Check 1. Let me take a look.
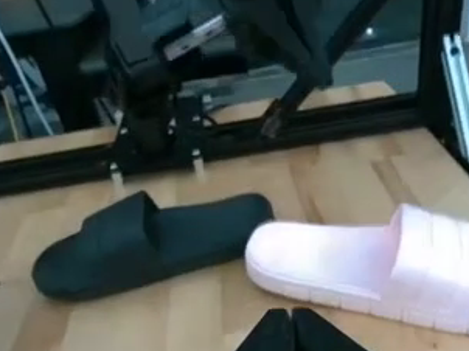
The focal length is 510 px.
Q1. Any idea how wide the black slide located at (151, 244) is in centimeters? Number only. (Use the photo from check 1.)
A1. 8.7

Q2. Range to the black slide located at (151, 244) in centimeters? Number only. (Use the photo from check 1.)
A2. 45.5

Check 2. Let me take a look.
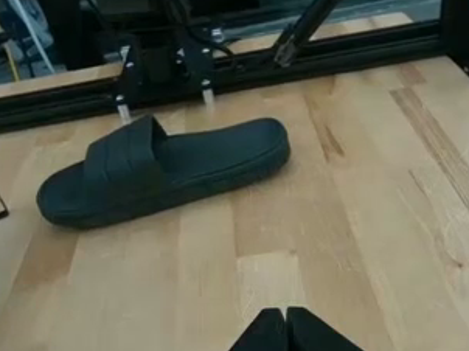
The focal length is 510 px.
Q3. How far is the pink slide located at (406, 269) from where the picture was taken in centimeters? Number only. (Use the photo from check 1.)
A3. 37.1

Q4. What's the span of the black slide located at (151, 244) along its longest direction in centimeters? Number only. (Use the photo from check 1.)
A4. 23.5

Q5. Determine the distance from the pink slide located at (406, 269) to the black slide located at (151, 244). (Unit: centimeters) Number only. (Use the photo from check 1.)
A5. 22.0

